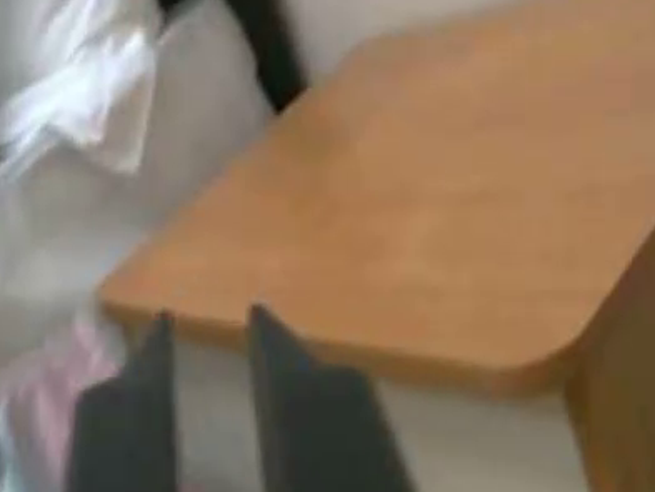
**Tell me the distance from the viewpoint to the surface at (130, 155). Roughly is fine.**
I'd say 27 in.

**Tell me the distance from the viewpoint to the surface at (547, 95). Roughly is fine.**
I'd say 20 in.

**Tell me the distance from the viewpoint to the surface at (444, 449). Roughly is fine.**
I'd say 16 in.

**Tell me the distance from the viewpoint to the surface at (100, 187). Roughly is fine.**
I'd say 27 in.

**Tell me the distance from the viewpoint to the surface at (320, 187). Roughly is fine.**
I'd say 22 in.

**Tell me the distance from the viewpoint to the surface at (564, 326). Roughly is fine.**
I'd say 13 in.

